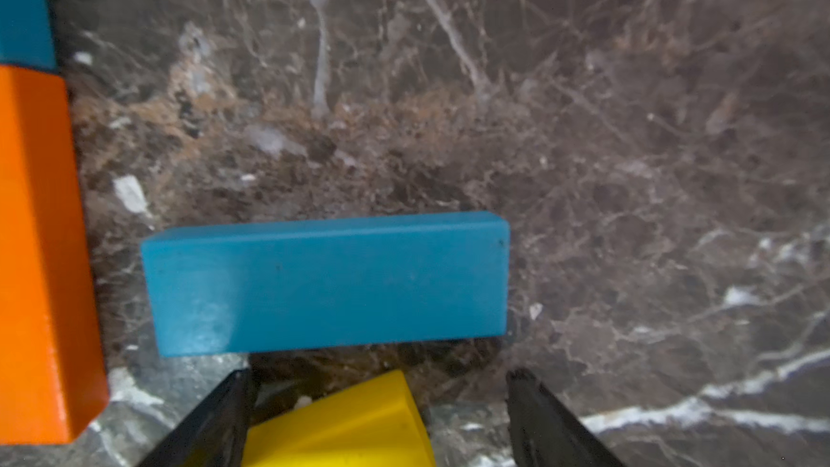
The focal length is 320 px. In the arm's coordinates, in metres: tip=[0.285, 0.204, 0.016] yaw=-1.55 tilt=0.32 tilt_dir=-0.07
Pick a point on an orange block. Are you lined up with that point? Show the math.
Orange block: at (8, 279)
Where the gripper would land: (380, 389)
Gap right in the image: about -0.088 m
Gap up in the image: about 0.036 m
Image right, in the arm's axes = (cos(yaw), sin(yaw)) = (cos(-1.55), sin(-1.55)) = (0.021, -1.000)
Image up, in the arm's axes = (-sin(yaw), cos(yaw)) = (1.000, 0.021)
Move = gap right * image right + gap up * image up = -0.088 * (0.021, -1.000) + 0.036 * (1.000, 0.021) = (0.034, 0.089) m
Goal = tip + move = (0.285, 0.204) + (0.034, 0.089) = (0.319, 0.293) m
Distance to move = sqrt(0.034^2 + 0.089^2) = 0.095 m
Lined up (within 0.02 m)? 0.095 >= 0.02, so no
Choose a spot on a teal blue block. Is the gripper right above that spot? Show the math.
Teal blue block: at (256, 287)
Where the gripper would land: (380, 389)
Gap right in the image: about -0.031 m
Gap up in the image: about 0.034 m
Image right, in the arm's axes = (cos(yaw), sin(yaw)) = (cos(-1.55), sin(-1.55)) = (0.021, -1.000)
Image up, in the arm's axes = (-sin(yaw), cos(yaw)) = (1.000, 0.021)
Move = gap right * image right + gap up * image up = -0.031 * (0.021, -1.000) + 0.034 * (1.000, 0.021) = (0.033, 0.032) m
Goal = tip + move = (0.285, 0.204) + (0.033, 0.032) = (0.318, 0.236) m
Distance to move = sqrt(0.033^2 + 0.032^2) = 0.046 m
Lined up (within 0.02 m)? 0.046 >= 0.02, so no
